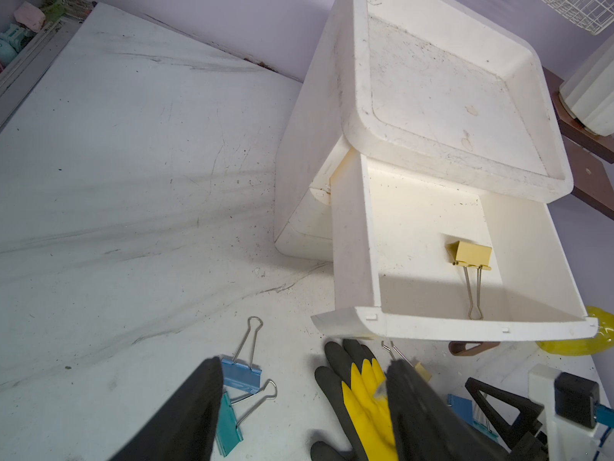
- Depth of the surface at 558,80 from the viewer?
a) 83.6 cm b) 46.6 cm
- b
- Say whether the surface at 392,335 sits closer to the lens than the surface at 388,193 does.
a) Yes b) No
- a
- Length of the straight line joining the surface at 100,331 and the surface at 451,267?
a) 140.7 cm b) 75.1 cm c) 40.1 cm
- c
